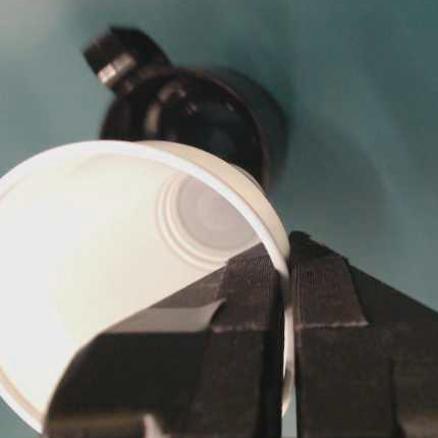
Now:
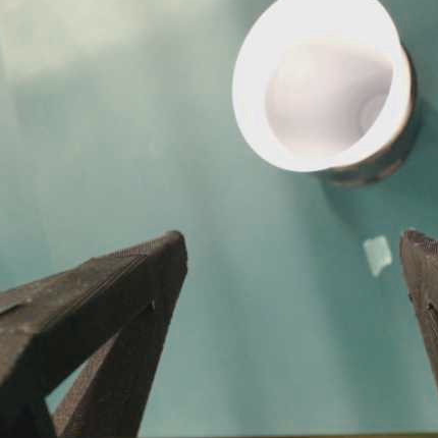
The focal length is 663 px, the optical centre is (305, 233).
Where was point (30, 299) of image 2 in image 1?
on the gripper
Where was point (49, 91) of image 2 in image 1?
out of view
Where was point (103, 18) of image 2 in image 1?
out of view
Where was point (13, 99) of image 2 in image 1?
out of view
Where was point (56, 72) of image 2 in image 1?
out of view
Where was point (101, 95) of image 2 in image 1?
out of view
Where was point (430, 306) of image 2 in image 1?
on the gripper
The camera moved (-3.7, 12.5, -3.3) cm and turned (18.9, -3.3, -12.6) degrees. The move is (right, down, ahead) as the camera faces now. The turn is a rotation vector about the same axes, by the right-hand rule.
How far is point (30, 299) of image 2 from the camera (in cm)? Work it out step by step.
Same point in image 1: it moves with the camera, so can't triangulate
Depth by eye ≈ 9.9 cm
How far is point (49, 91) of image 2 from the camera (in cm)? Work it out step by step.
Same point in image 1: out of view, so can't triangulate
Depth by eye ≈ 40.1 cm
